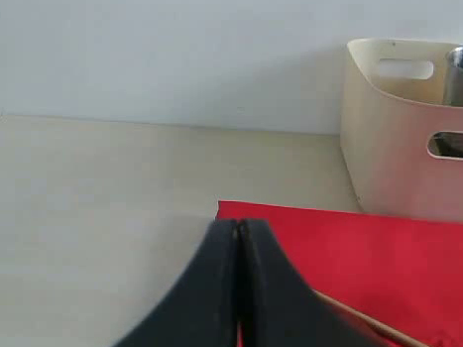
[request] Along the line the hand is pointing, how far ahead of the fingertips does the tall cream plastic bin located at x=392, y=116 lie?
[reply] 12.5 in forward.
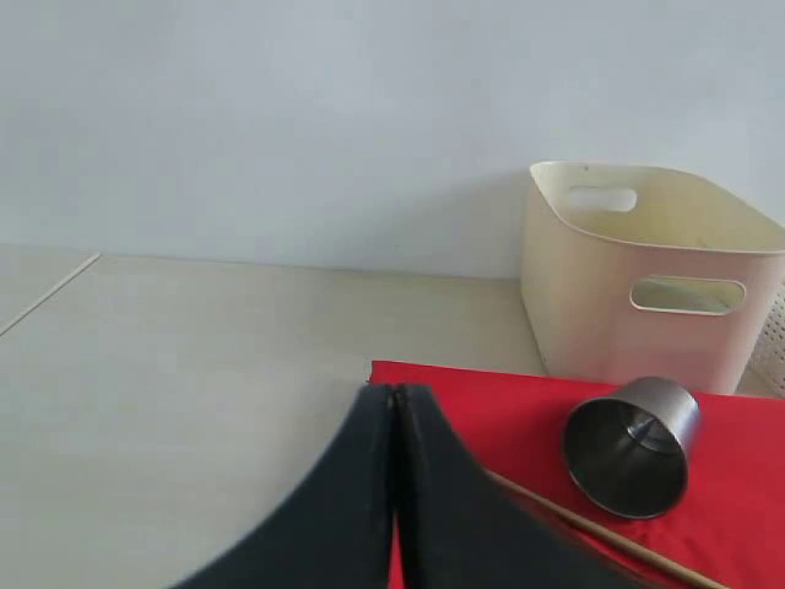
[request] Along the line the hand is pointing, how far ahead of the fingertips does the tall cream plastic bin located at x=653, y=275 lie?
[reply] 11.7 in forward.
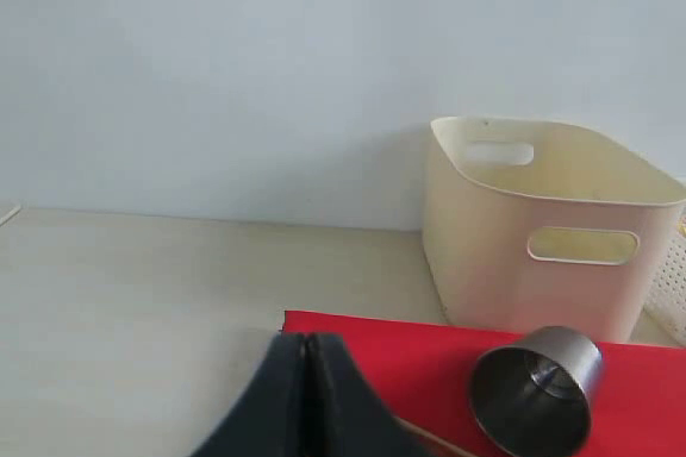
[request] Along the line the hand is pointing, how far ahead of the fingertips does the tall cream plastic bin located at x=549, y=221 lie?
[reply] 11.8 in forward.
